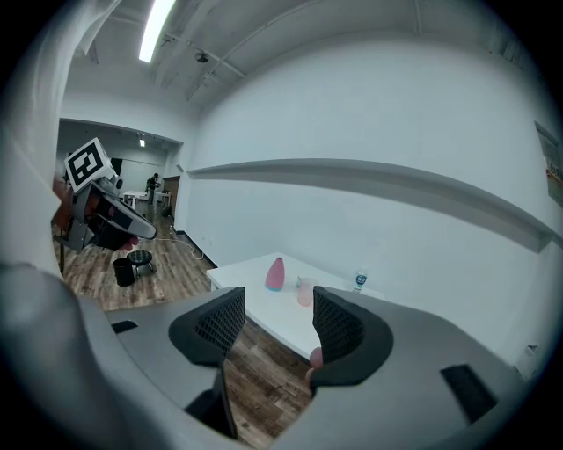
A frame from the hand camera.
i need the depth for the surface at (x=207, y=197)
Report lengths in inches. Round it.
85 in.
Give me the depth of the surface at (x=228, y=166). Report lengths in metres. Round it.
1.59 m.
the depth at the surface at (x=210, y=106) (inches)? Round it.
87 in.
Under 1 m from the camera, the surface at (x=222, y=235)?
No.
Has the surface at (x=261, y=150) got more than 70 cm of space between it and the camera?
Yes.
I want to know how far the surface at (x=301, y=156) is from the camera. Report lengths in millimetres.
881 mm.
